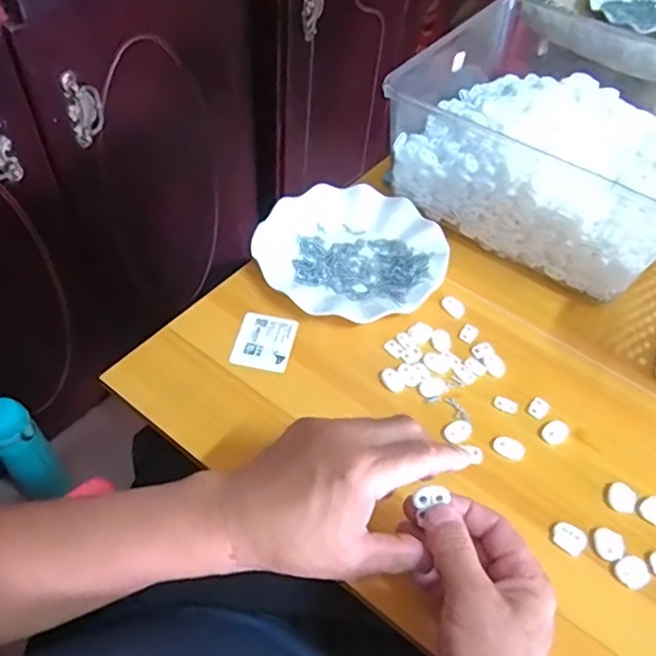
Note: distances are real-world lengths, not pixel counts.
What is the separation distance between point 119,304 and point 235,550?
2.126ft

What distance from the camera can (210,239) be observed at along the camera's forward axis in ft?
3.122

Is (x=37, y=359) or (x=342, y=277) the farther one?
(x=37, y=359)

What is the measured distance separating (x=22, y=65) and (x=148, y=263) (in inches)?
13.43

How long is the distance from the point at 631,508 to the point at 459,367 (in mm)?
170

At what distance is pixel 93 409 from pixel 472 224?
2.323 ft

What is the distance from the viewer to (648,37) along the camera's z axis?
0.942 metres

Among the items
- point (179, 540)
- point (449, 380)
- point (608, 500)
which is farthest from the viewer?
point (449, 380)

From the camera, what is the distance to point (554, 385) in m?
0.513

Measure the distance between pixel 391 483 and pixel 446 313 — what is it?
0.262 m

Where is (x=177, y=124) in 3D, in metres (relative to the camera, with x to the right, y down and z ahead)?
(-0.207, -0.279, 0.802)

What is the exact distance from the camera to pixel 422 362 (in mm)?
518

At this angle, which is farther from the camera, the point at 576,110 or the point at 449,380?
the point at 576,110

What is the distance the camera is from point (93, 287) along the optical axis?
84.7 centimetres

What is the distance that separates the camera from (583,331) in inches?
22.03

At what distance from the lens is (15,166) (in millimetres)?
645

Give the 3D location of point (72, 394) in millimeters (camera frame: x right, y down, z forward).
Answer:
(-401, 104, 919)

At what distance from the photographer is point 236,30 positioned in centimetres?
78.7

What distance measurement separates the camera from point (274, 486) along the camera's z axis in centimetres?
33.3

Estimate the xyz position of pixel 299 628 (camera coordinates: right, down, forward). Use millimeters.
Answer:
(-21, 217, 422)

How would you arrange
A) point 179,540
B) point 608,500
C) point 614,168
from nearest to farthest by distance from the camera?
point 179,540, point 608,500, point 614,168

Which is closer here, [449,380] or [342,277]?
[449,380]

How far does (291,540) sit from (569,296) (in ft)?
1.317
